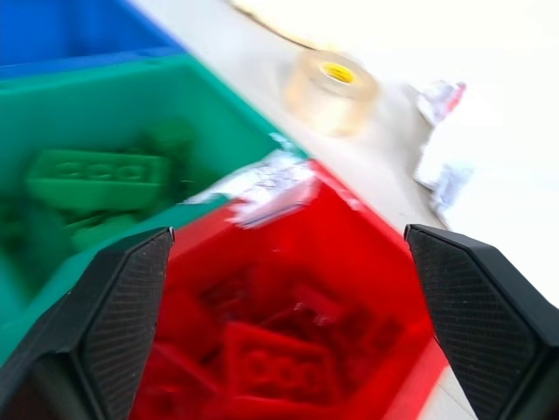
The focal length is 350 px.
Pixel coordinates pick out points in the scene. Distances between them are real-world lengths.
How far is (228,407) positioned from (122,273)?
0.095 m

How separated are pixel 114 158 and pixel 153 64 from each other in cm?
6.5

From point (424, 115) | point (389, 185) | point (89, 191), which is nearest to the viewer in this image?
point (89, 191)

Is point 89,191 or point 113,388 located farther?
point 89,191

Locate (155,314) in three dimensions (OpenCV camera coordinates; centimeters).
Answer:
(-2.9, 2.6, 8.4)

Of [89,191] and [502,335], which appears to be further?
[89,191]

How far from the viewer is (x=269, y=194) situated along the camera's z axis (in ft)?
0.584

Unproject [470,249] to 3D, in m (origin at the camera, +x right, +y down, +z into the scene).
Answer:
(0.042, 0.009, 0.073)

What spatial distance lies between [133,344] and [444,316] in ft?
0.230

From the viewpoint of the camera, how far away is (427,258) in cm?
9.0

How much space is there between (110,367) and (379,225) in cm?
15.7

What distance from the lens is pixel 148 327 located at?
0.080 metres

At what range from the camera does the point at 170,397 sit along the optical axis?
0.484ft

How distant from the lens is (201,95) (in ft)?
0.750

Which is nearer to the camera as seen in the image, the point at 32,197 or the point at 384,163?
the point at 32,197

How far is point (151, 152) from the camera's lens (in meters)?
0.232

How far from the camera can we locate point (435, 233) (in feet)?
0.290

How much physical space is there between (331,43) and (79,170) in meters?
0.441

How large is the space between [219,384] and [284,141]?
0.134 metres

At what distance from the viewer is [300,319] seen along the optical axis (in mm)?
202

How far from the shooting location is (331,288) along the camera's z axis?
22.1cm

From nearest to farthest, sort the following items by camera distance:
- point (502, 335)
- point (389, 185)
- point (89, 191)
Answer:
point (502, 335), point (89, 191), point (389, 185)

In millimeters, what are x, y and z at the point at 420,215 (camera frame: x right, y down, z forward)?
(144, 7, 341)
